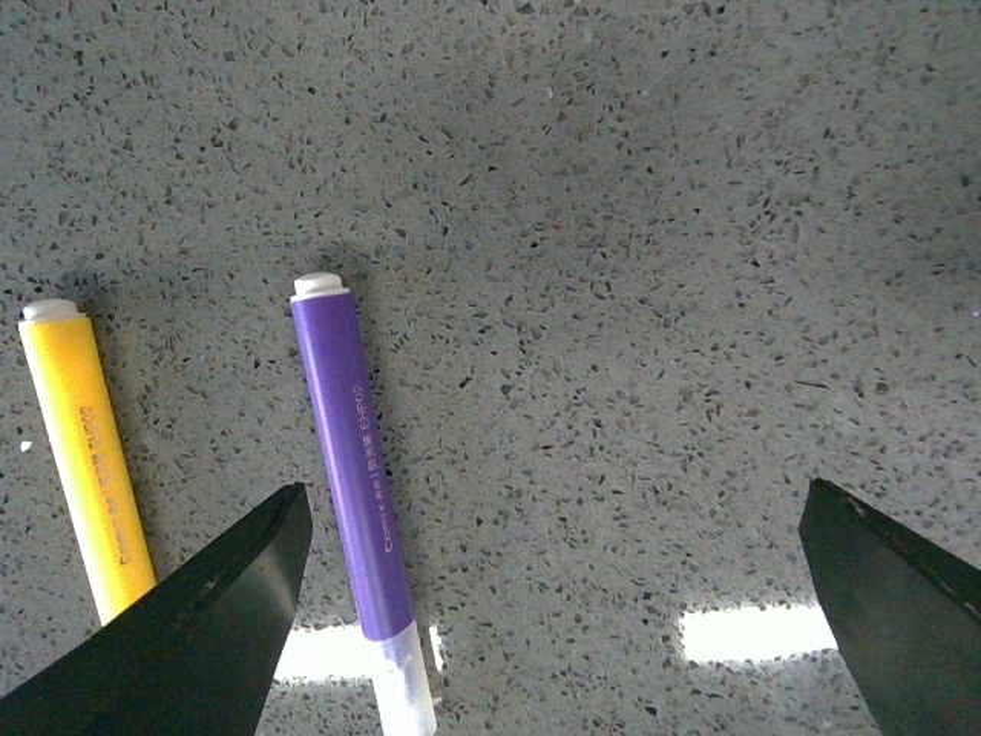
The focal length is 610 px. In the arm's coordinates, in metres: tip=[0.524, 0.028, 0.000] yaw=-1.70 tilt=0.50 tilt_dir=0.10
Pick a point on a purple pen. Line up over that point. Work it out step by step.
Purple pen: at (325, 315)
Spot straight below the gripper: (549, 450)
Offset right in the picture: about -0.056 m
Offset up in the picture: about 0.033 m
Picture right, in the arm's axes = (cos(yaw), sin(yaw)) = (cos(-1.70), sin(-1.70)) = (-0.129, -0.992)
Picture up, in the arm's axes = (-sin(yaw), cos(yaw)) = (0.992, -0.129)
Move = offset right * picture right + offset up * picture up = -0.056 * (-0.129, -0.992) + 0.033 * (0.992, -0.129) = (0.040, 0.051) m
Target = tip + move = (0.524, 0.028) + (0.040, 0.051) = (0.564, 0.079) m
Length of the move = sqrt(0.040^2 + 0.051^2) = 0.065 m
Lined up to begin with (within 0.02 m)? 0.065 >= 0.02, so no
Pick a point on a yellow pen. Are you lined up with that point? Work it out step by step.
Yellow pen: at (55, 330)
Spot straight below the gripper: (549, 450)
Offset right in the picture: about -0.128 m
Offset up in the picture: about 0.029 m
Picture right, in the arm's axes = (cos(yaw), sin(yaw)) = (cos(-1.70), sin(-1.70)) = (-0.129, -0.992)
Picture up, in the arm's axes = (-sin(yaw), cos(yaw)) = (0.992, -0.129)
Move = offset right * picture right + offset up * picture up = -0.128 * (-0.129, -0.992) + 0.029 * (0.992, -0.129) = (0.045, 0.123) m
Target = tip + move = (0.524, 0.028) + (0.045, 0.123) = (0.569, 0.151) m
Length of the move = sqrt(0.045^2 + 0.123^2) = 0.131 m
Lined up (within 0.02 m)? 0.131 >= 0.02, so no
